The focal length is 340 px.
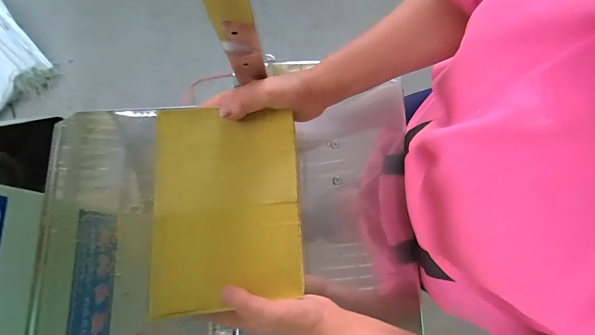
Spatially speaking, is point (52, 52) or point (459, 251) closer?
point (459, 251)

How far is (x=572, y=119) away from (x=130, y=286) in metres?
0.77

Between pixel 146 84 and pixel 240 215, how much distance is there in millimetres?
1279

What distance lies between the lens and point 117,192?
745mm

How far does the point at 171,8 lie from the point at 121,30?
0.694 ft

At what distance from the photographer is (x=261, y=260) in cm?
36.8

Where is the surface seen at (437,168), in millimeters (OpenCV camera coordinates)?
(110, 1, 262)

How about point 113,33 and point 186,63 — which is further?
point 186,63

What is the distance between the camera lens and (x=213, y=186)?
0.38 metres

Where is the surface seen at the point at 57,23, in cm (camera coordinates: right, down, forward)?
(-90.9, -54.6, 129.6)

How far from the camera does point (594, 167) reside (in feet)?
0.51

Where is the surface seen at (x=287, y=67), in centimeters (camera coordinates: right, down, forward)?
(-1.5, -15.8, 53.5)

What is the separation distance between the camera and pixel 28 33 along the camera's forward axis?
134.2 cm

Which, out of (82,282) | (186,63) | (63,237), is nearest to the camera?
(63,237)

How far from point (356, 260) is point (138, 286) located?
17.99 inches

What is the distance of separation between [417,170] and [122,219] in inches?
25.50

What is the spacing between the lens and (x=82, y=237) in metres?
0.59

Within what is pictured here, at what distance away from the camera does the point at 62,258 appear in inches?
18.96

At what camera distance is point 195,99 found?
1.35 metres

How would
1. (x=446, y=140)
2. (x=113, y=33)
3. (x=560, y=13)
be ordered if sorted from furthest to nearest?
(x=113, y=33) > (x=446, y=140) > (x=560, y=13)

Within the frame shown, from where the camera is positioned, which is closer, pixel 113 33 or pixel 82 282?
pixel 82 282

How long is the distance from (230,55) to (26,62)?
50.07 inches

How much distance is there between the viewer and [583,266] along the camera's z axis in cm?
16.5
